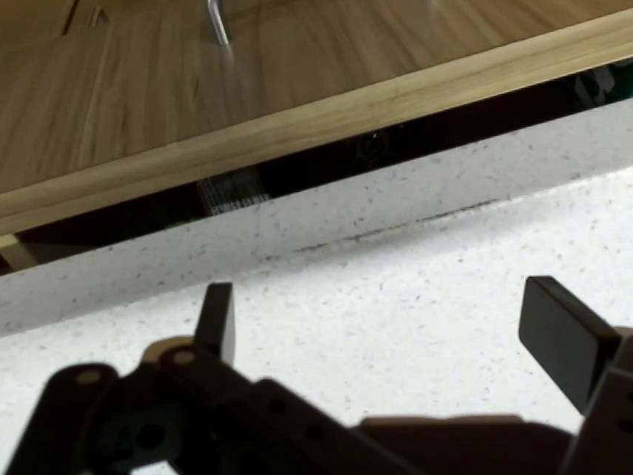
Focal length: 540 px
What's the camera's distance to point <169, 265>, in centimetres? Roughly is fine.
approx. 21 cm
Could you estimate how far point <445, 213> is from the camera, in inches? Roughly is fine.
approx. 8 in
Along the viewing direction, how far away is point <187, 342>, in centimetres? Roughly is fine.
approx. 12 cm
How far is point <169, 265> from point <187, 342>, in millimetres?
approx. 95 mm
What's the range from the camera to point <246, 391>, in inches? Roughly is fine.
approx. 4 in
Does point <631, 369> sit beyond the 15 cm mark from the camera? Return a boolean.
false
